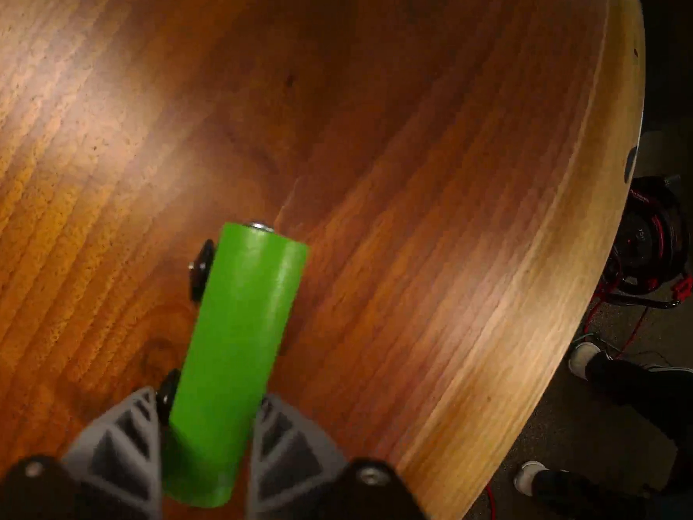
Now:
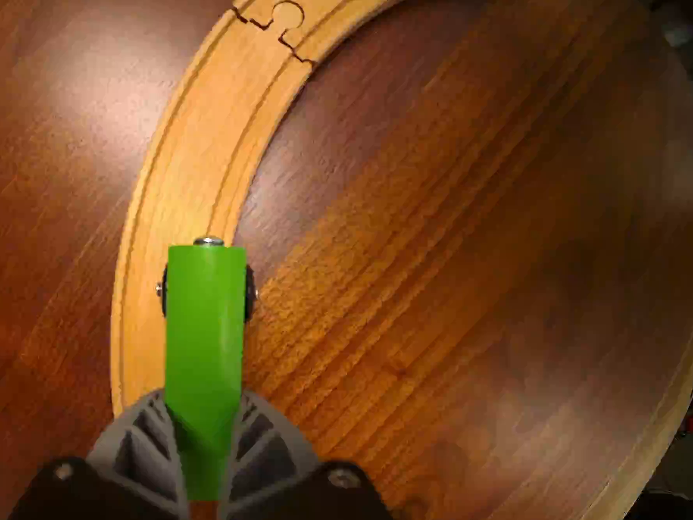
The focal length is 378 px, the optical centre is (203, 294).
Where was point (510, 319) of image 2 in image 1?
[222, 86]
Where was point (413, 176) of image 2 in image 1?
out of view
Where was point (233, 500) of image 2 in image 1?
on the gripper
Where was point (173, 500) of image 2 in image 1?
on the gripper
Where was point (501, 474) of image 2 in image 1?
hidden
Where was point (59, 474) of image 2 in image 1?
on the gripper
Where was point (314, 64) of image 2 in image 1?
out of view
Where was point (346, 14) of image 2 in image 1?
out of view
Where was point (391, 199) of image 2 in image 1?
out of view
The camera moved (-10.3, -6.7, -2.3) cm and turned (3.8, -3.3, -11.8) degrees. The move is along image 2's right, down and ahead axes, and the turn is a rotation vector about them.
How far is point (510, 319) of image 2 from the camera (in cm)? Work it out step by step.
In image 1: (222, 86)
Lens distortion: too large to triangulate
Depth by eye ≈ 14.6 cm
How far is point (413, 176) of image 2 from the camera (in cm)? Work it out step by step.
In image 1: out of view, so can't triangulate
Depth by eye ≈ 14.4 cm
